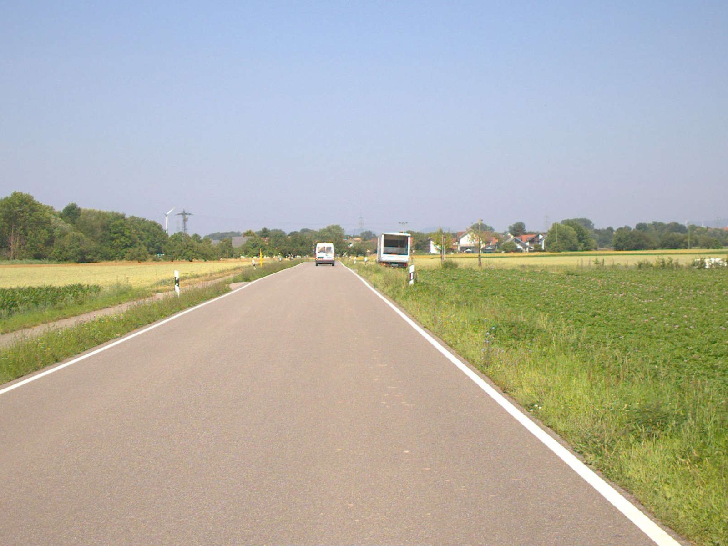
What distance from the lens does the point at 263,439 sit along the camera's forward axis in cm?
1242

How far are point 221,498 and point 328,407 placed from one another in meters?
5.38

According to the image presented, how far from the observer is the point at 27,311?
44.0m

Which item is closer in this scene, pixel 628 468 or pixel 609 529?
pixel 609 529

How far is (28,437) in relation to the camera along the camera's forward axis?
521 inches

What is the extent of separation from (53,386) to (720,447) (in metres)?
10.1

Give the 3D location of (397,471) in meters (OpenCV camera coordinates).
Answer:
(0.23, 1.36, 10.75)

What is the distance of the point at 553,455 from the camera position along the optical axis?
11557 mm

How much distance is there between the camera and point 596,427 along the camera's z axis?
38.7 ft

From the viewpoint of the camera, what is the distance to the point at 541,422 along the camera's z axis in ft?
45.5

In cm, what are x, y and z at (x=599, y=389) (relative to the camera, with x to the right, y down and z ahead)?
(219, 108, 1451)

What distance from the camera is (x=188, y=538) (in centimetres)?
815

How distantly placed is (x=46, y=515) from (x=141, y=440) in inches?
138

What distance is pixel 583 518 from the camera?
9028 millimetres

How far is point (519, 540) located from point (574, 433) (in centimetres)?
475

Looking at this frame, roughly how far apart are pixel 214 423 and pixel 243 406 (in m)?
1.21

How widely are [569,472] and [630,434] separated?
136 centimetres

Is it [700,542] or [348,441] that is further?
[348,441]

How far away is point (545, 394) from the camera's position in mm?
15850

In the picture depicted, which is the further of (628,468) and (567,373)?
(567,373)

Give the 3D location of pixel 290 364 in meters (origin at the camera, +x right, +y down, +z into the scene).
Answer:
(-0.95, 1.19, 20.30)

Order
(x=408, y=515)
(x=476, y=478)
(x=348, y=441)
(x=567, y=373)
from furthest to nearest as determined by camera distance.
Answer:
(x=567, y=373) > (x=348, y=441) > (x=476, y=478) > (x=408, y=515)

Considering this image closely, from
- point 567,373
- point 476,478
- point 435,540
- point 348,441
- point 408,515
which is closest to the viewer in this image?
point 435,540
